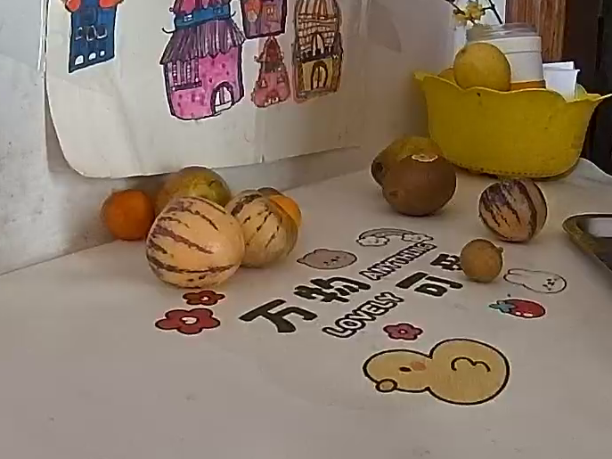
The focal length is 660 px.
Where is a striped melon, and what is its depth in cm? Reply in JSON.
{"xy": [195, 241], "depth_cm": 33.4}
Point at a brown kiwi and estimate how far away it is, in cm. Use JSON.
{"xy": [418, 184], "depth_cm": 50.2}
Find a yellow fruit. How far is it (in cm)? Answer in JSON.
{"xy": [483, 63], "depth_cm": 58.7}
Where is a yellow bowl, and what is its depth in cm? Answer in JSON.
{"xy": [487, 132], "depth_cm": 62.7}
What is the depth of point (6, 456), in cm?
20.9
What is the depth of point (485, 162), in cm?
65.2
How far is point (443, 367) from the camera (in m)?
0.291
